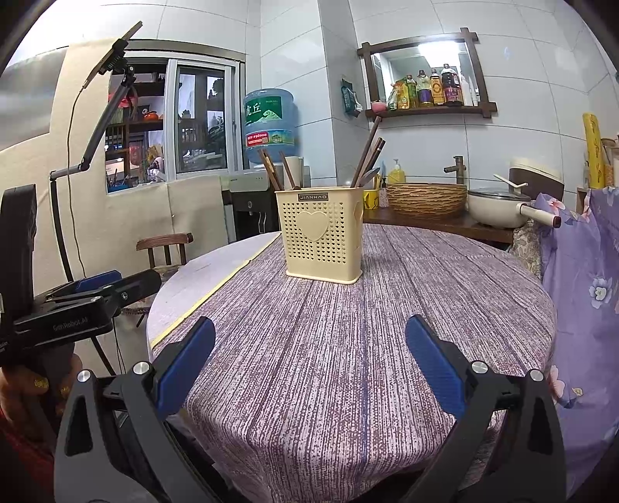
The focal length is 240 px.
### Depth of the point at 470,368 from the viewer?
62 mm

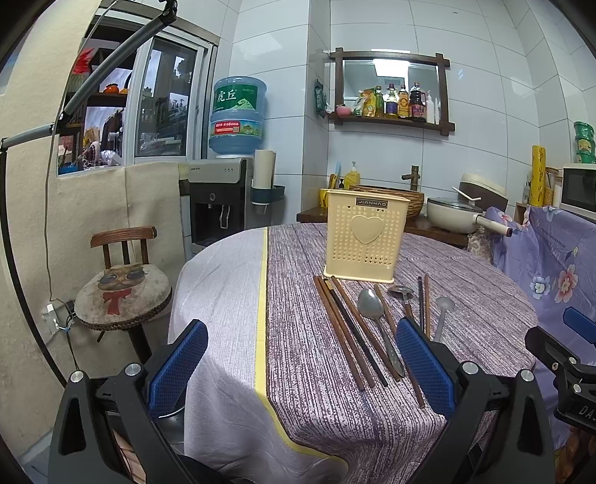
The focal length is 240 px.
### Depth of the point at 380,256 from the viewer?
397 mm

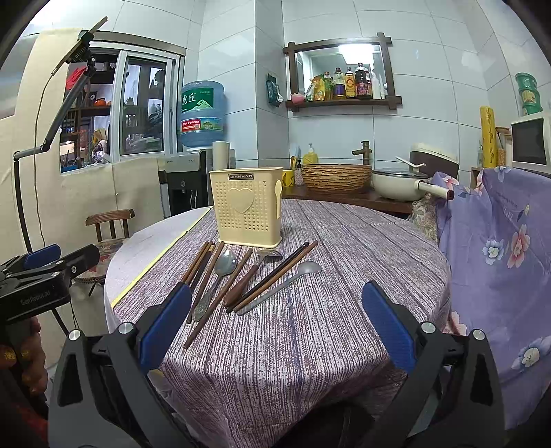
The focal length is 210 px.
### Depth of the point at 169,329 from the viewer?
79 mm

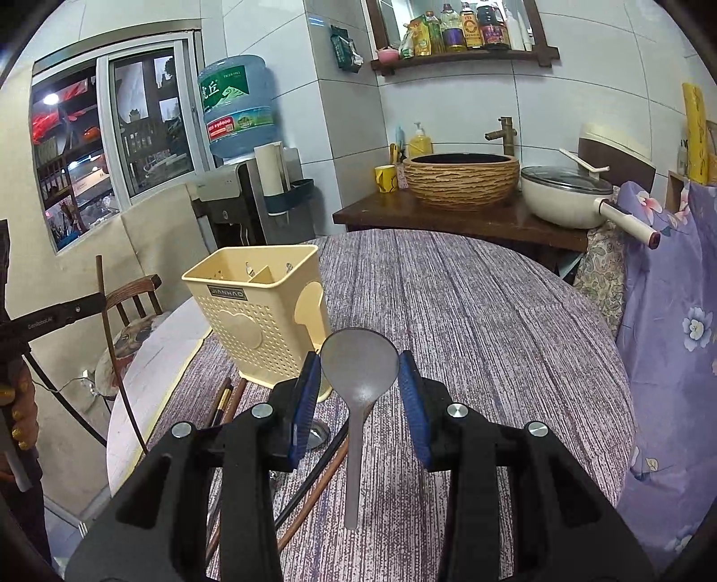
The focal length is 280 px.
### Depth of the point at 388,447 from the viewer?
225 mm

